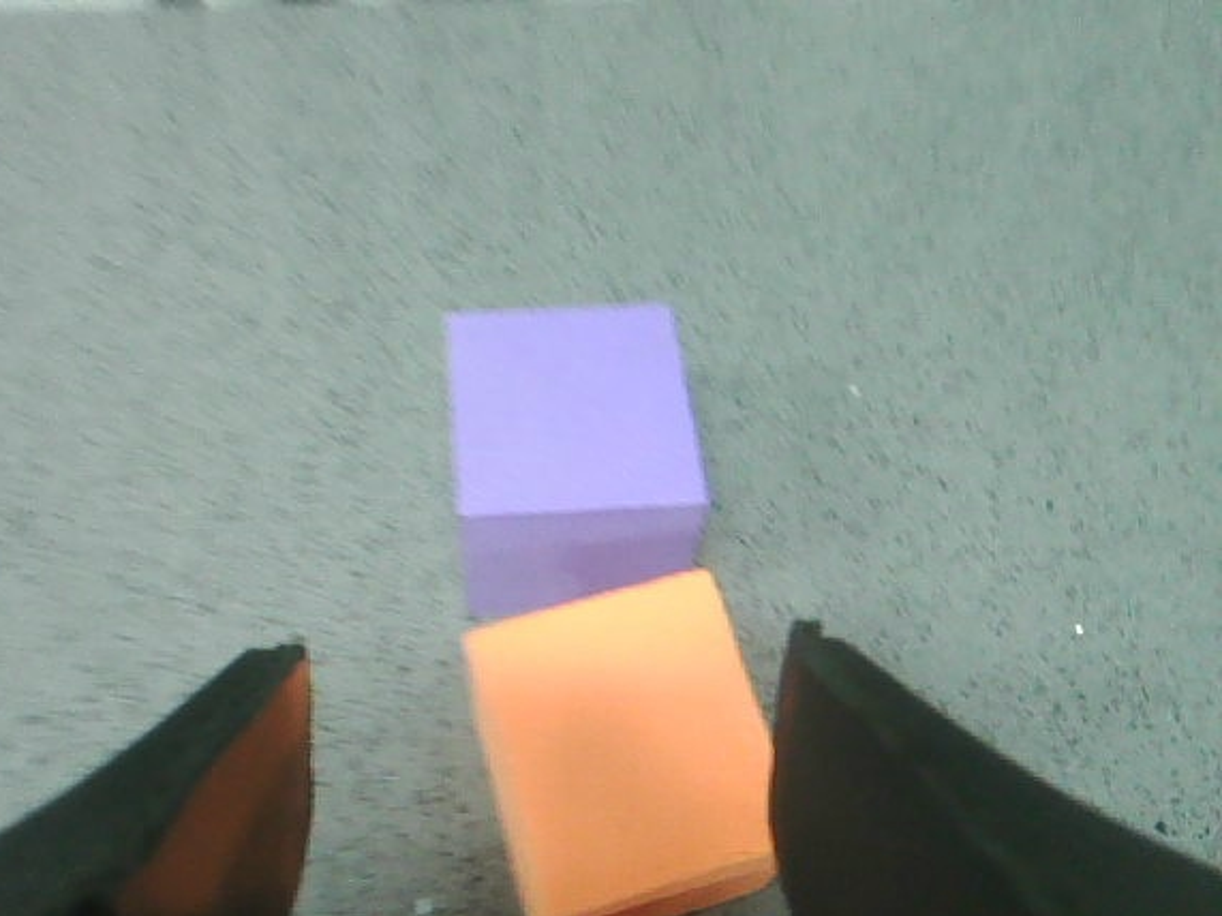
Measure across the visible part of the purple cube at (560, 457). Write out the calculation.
Physical size ≈ 6.1 cm
Edges: (453, 466), (699, 446)
Apparent size = √((699 - 453)² + (466 - 446)²) = 247 px
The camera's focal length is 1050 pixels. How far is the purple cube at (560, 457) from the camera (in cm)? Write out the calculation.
Depth = focal length · physical size / apparent size = 1050 · 6.1 / 247 = 25.9 cm
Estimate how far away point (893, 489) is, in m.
0.324
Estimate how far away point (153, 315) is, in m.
0.354
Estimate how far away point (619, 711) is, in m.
0.225
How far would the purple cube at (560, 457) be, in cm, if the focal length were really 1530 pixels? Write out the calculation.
Depth = focal length · physical size / apparent size = 1530 · 6.1 / 247 = 37.8 cm
